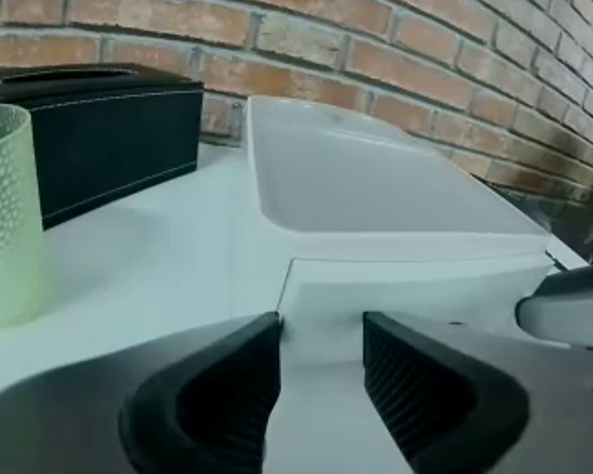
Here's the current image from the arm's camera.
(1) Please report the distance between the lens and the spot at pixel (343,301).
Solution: About 11.8 cm.
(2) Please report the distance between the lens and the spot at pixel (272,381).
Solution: About 10.3 cm.
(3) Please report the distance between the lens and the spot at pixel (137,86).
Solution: About 17.9 cm.
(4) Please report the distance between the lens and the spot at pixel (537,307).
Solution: About 13.5 cm.
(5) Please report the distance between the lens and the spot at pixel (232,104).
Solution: About 32.4 cm.
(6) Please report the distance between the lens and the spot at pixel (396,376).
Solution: About 8.7 cm.
